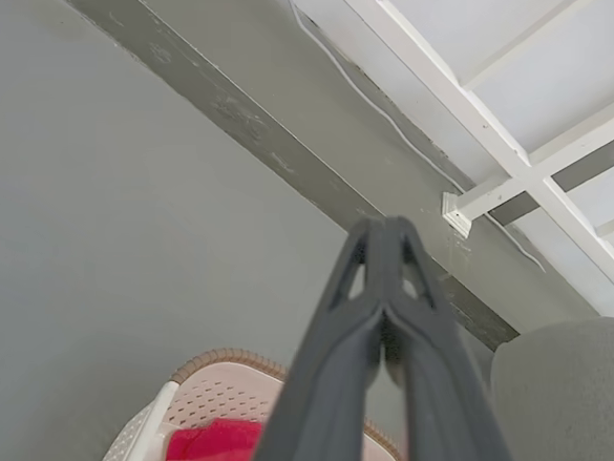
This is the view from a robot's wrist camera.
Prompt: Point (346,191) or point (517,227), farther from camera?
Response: point (517,227)

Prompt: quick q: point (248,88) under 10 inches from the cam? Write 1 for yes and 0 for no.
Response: 0

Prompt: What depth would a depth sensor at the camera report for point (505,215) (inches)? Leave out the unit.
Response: 43.8

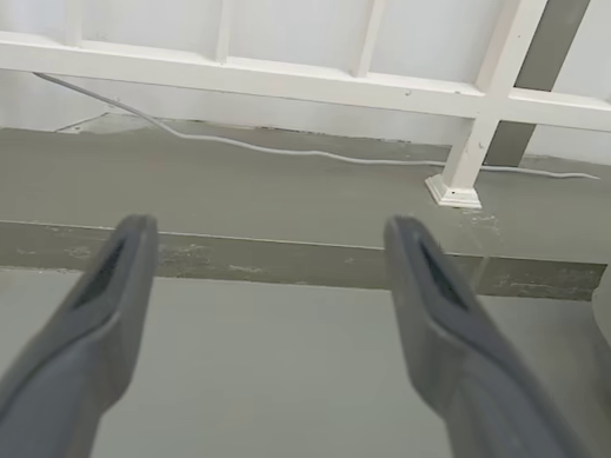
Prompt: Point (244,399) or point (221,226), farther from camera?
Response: point (221,226)

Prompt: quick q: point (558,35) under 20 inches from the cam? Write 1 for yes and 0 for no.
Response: 0

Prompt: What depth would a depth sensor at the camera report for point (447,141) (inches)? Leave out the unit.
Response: 45.8

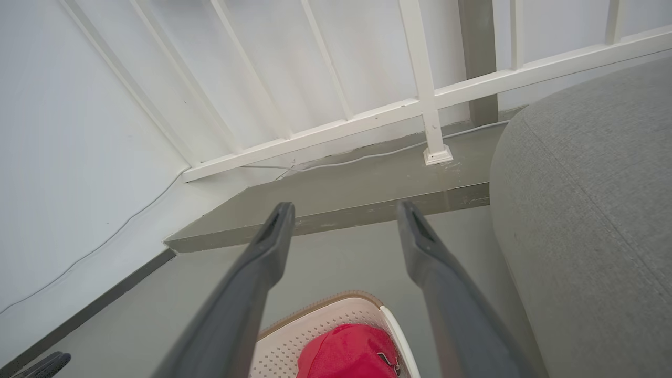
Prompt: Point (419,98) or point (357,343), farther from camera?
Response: point (419,98)

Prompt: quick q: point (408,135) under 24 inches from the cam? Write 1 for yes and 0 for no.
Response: 0

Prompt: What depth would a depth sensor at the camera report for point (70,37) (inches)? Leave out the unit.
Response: 25.9

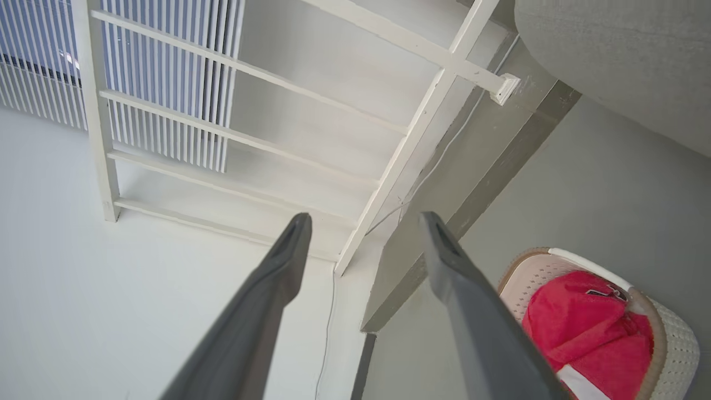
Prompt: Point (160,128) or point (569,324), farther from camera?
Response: point (160,128)

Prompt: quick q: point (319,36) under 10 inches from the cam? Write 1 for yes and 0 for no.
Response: 0

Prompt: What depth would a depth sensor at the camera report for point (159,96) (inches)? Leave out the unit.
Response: 31.3

